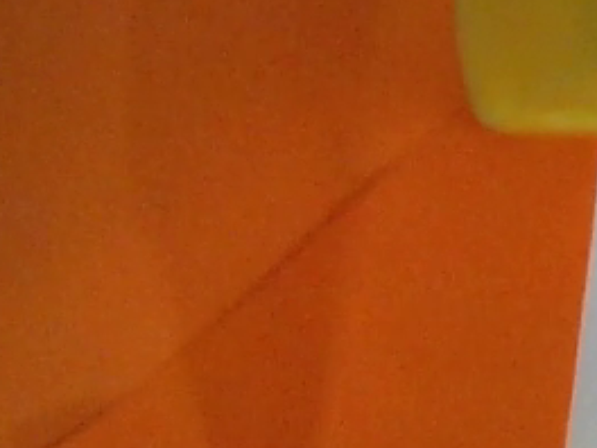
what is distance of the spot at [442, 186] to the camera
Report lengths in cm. The camera is 13.0 centimeters from the spot at [442, 186].
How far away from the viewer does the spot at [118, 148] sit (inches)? I'd estimate 5.1 inches.
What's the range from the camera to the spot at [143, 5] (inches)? Looks like 5.3 inches.
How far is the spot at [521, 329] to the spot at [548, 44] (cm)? That's roughly 7.1 centimeters.
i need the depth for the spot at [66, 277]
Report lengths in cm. Maybe 12.5 centimeters.
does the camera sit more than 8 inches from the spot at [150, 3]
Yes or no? No.
